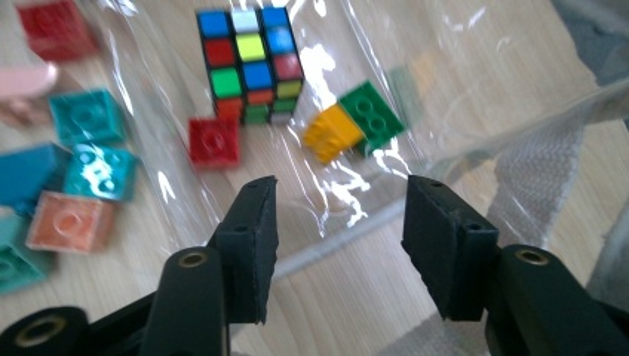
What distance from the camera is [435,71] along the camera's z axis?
28.4 centimetres

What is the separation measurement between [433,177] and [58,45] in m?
0.28

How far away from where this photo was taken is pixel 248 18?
0.19 metres

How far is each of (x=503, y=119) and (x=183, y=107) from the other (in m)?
0.27

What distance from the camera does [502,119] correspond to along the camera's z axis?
28.8 cm

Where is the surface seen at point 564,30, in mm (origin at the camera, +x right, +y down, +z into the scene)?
(253, -149, 324)

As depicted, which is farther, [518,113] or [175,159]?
[518,113]

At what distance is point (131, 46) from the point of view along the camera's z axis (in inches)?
9.30

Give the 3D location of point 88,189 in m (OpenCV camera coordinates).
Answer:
(-0.136, 0.007, 0.194)

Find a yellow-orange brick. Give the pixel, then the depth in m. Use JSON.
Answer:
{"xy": [334, 132], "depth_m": 0.219}

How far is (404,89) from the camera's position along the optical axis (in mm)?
273

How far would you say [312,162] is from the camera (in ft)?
0.80

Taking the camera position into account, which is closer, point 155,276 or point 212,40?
point 212,40

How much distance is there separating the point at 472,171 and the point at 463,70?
9.3 centimetres

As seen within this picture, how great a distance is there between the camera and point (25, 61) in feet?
0.72

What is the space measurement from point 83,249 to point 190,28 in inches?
6.81

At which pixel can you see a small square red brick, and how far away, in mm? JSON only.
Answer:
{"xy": [215, 141], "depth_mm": 214}

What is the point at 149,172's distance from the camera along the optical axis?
22.1 centimetres

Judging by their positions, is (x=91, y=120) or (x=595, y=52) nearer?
(x=91, y=120)

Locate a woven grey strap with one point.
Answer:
(542, 166)

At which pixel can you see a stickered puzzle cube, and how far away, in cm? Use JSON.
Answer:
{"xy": [249, 63], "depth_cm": 18.9}

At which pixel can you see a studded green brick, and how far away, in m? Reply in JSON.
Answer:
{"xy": [371, 111], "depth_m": 0.236}
